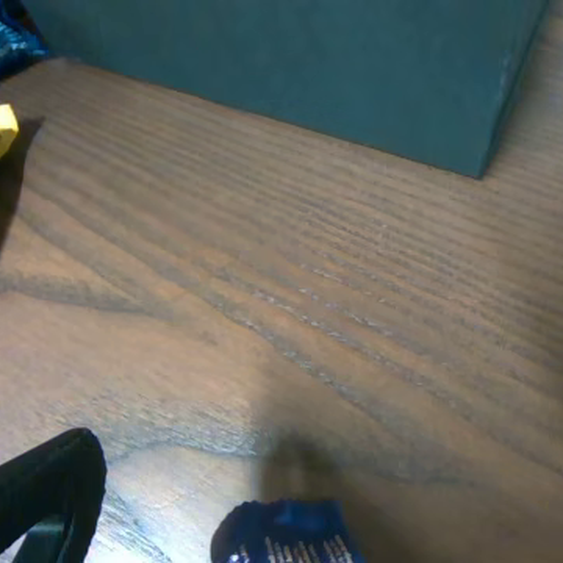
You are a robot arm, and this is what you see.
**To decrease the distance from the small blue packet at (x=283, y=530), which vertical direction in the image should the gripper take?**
down

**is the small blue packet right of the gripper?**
no

